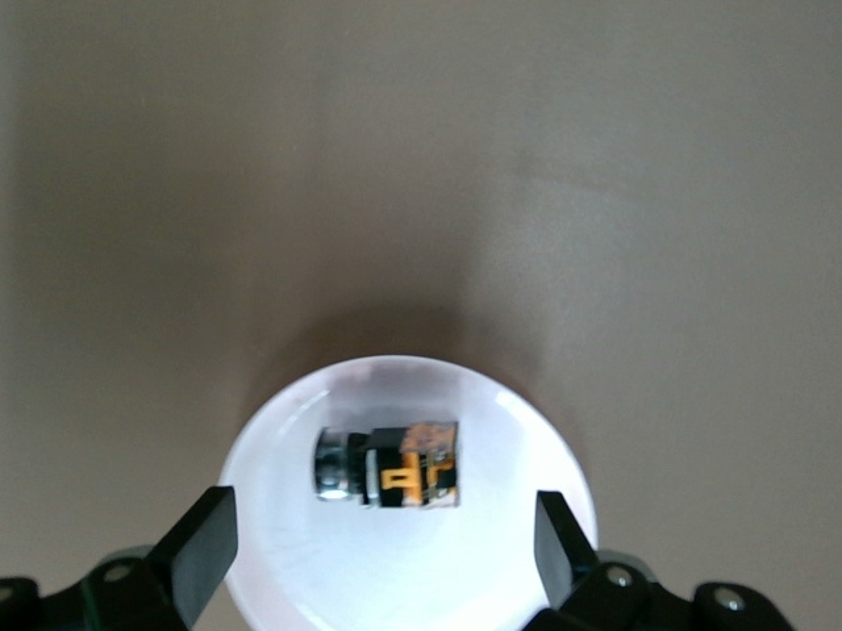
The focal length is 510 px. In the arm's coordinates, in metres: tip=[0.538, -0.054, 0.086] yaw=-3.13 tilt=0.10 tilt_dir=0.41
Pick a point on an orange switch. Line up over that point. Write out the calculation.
Orange switch: pixel (390, 464)
Spot straight below the gripper: (415, 417)
Error right in the image ≈ -0.009 m
Error up in the image ≈ -0.013 m
Image right, in the arm's axes = (cos(yaw), sin(yaw)) = (cos(-3.13), sin(-3.13)) = (-1.000, -0.012)
Image up, in the arm's axes = (-sin(yaw), cos(yaw)) = (0.012, -1.000)
Move = error right · image right + error up · image up = -0.009 · (-1.000, -0.012) + (-0.013) · (0.012, -1.000) = (0.009, 0.013) m
New position = tip + move = (0.538, -0.054) + (0.009, 0.013) = (0.547, -0.041) m
Distance to move = √(0.009² + 0.013²) = 0.016 m
Lined up before the move (within 0.02 m)? 0.016 < 0.02, so yes
